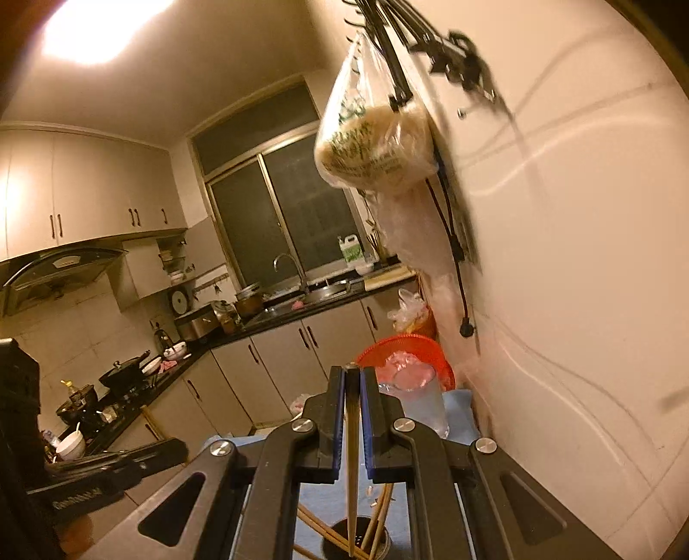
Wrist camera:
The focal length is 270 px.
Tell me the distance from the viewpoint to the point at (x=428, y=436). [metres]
Looks like 0.075 metres.
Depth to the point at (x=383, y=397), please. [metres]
About 0.099 metres from the camera.
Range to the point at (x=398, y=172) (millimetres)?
I'd say 420 millimetres.
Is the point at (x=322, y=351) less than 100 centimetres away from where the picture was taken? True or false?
False.
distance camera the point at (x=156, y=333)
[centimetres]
About 166.1 centimetres.
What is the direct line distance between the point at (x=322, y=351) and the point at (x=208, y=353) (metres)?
I get 0.797 metres.
